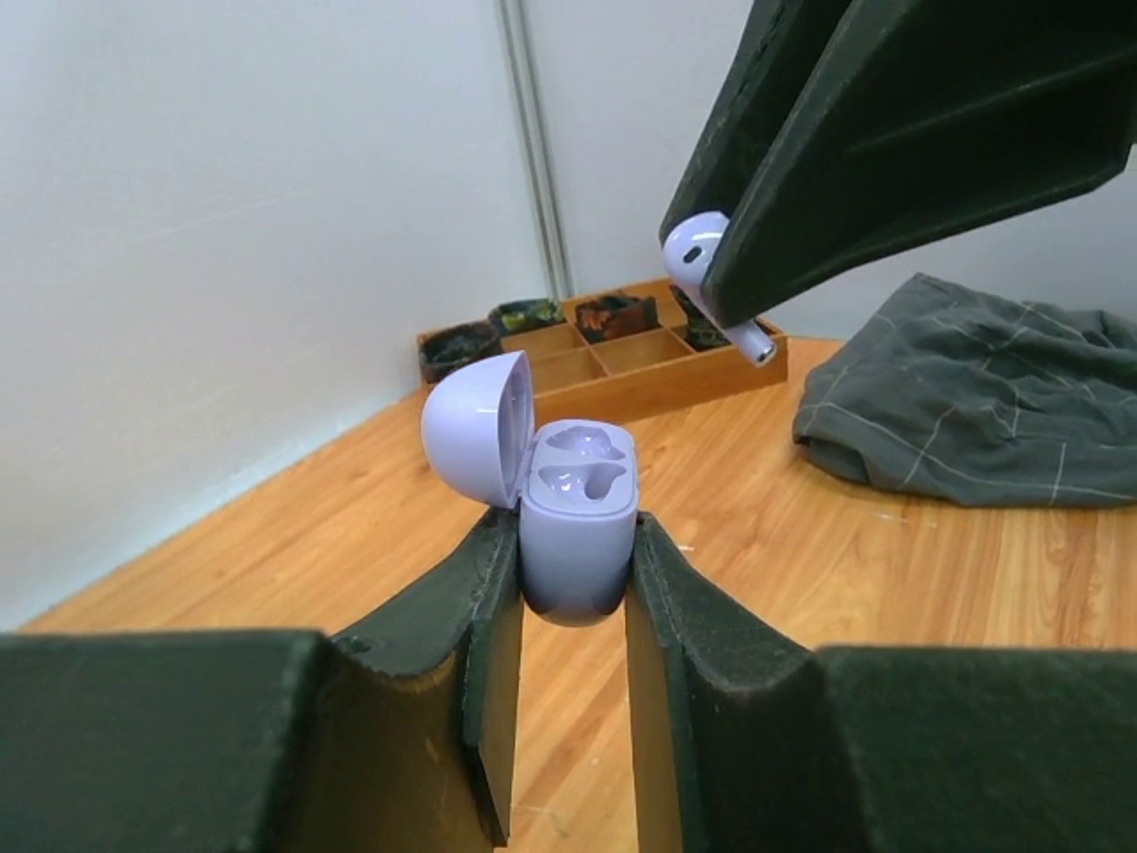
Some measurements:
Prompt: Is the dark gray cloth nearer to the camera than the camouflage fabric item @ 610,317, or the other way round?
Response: the dark gray cloth

